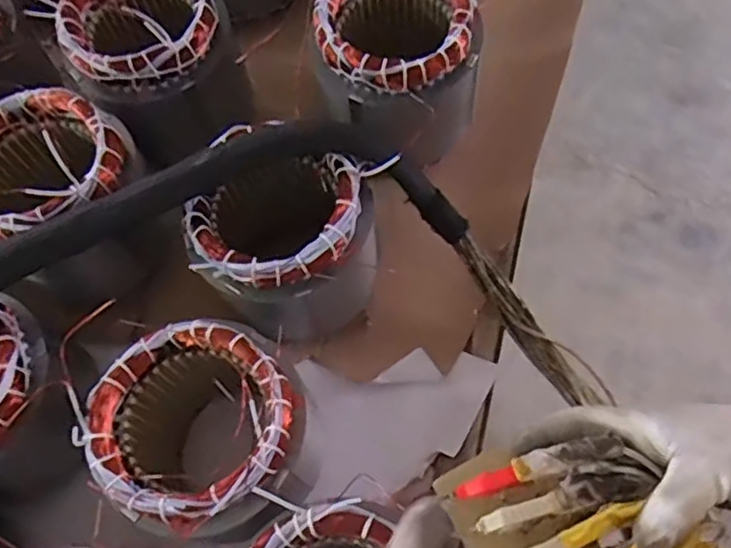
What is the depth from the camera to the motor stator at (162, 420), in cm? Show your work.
Opposite edges: (81, 427), (305, 427)
Real span across the line of sight ≈ 17.7 cm
Span in the image = 305 − 81 = 224 px
Focal length ≈ 650 px
Distance from the camera = focal length × real span / span in the image = 650 × 17.7 / 224 = 51.4 cm
